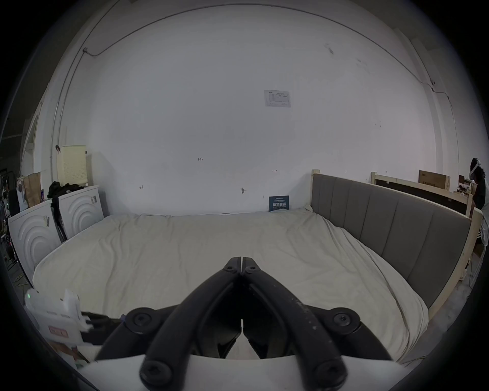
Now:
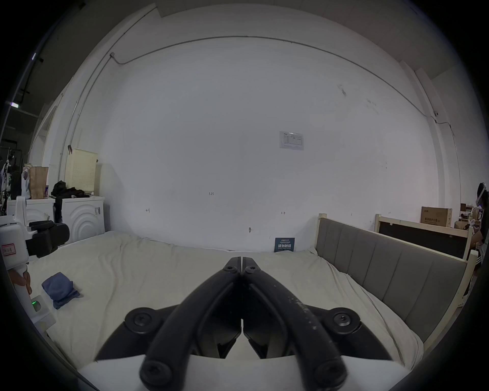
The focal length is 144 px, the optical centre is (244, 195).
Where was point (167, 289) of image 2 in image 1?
[164, 256]
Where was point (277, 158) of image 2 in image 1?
[264, 117]
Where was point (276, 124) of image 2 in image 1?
[260, 83]
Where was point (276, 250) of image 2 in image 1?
[271, 209]
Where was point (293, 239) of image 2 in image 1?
[287, 197]
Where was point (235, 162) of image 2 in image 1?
[221, 125]
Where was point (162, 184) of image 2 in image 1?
[151, 158]
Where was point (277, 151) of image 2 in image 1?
[263, 109]
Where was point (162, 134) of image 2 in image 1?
[145, 110]
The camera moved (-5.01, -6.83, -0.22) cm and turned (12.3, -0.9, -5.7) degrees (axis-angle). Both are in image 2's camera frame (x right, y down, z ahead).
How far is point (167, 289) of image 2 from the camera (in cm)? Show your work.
Match in image 1: (164, 256)
Lens distortion: too large to triangulate
Depth by eye: about 51.1 cm
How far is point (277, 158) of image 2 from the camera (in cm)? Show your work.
Match in image 1: (264, 117)
Lens distortion: too large to triangulate
Depth by eye: about 117.5 cm
